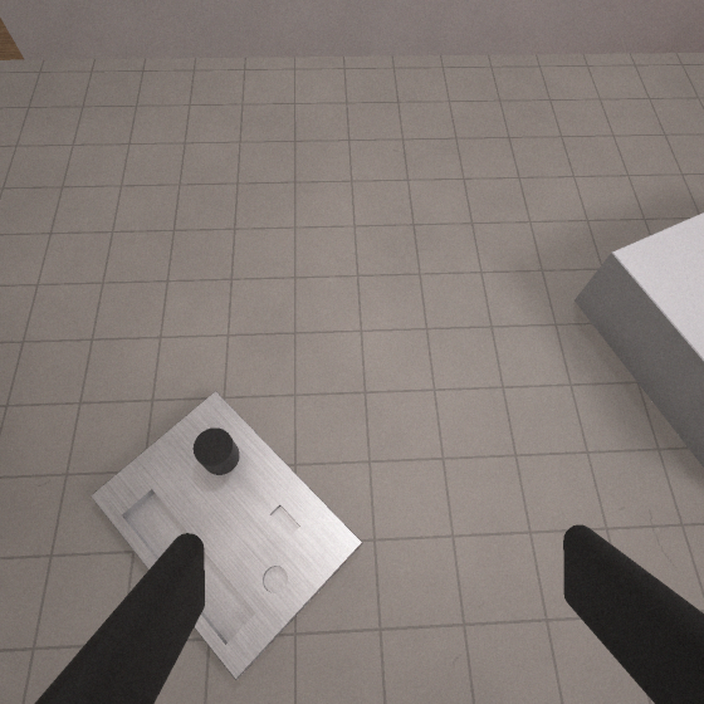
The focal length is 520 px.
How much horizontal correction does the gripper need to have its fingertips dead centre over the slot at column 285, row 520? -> 4 centimetres
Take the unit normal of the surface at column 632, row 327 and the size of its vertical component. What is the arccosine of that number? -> 90°
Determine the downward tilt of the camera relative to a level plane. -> 64°
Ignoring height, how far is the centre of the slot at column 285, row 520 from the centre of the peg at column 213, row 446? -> 4 centimetres
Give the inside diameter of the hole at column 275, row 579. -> 1 centimetre
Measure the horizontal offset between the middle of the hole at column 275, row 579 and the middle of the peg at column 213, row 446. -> 6 centimetres
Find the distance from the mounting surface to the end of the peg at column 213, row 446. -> 2 centimetres
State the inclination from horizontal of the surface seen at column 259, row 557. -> 0°
